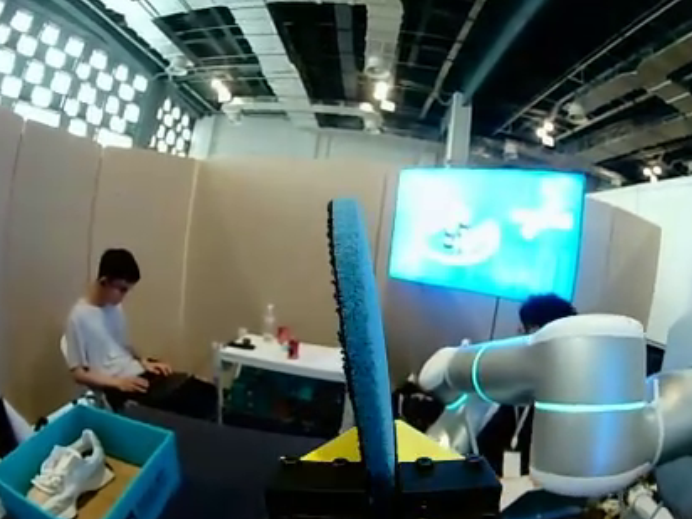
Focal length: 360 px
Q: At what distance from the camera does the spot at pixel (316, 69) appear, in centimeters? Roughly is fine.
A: roughly 578 cm
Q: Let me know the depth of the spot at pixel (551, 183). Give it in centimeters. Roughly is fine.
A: roughly 142 cm
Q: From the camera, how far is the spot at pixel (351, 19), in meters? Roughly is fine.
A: roughly 4.29 m
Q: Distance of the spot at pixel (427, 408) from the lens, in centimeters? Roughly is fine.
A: roughly 154 cm
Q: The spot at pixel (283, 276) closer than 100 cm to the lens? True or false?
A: false
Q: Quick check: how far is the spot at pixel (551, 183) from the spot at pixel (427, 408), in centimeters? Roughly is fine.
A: roughly 122 cm
